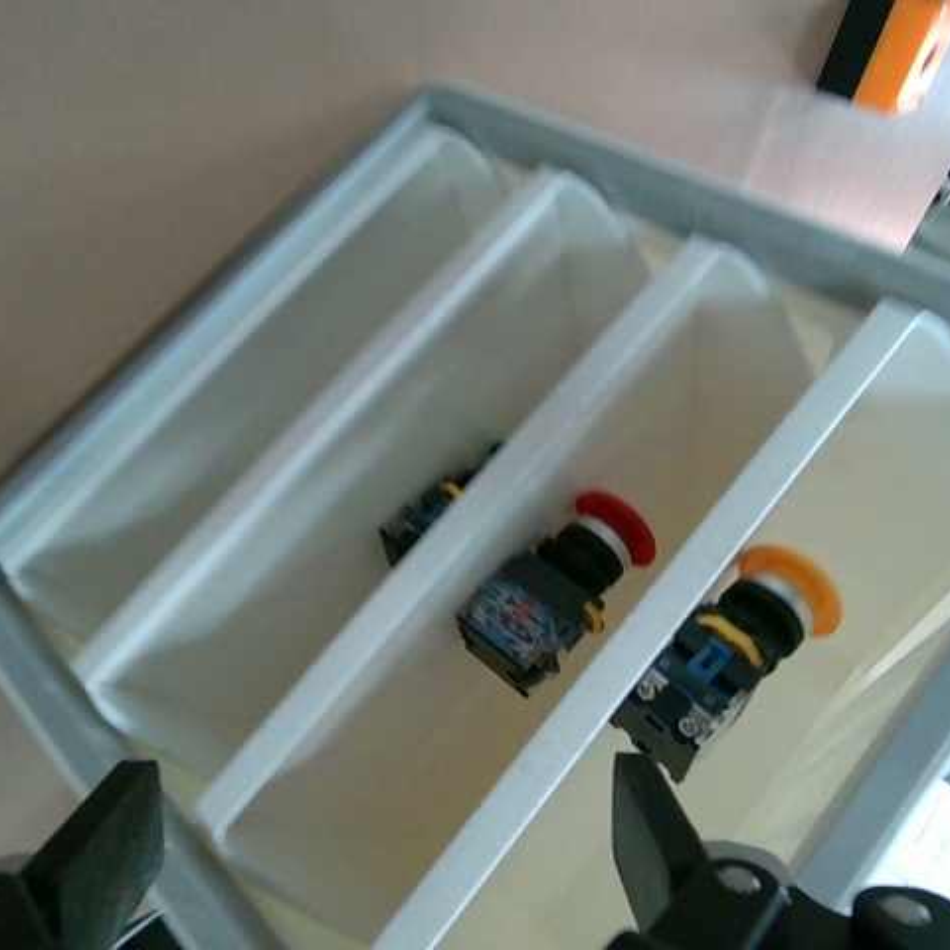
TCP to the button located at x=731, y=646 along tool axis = 8 cm.
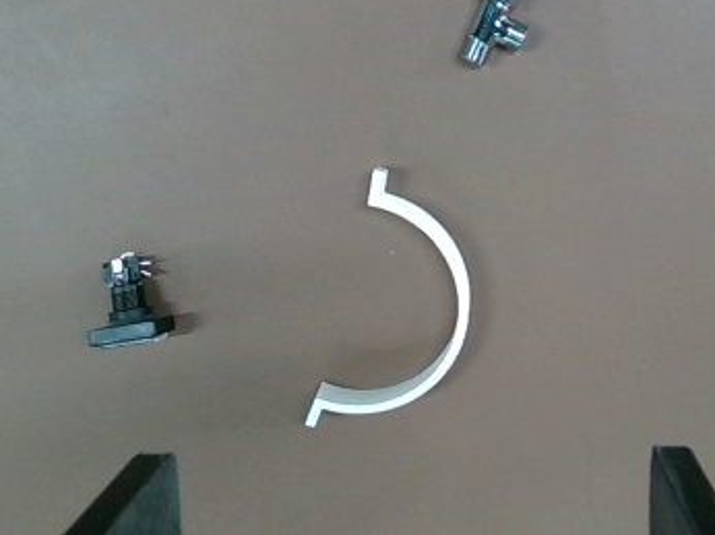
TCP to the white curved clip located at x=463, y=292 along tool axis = 40 cm.
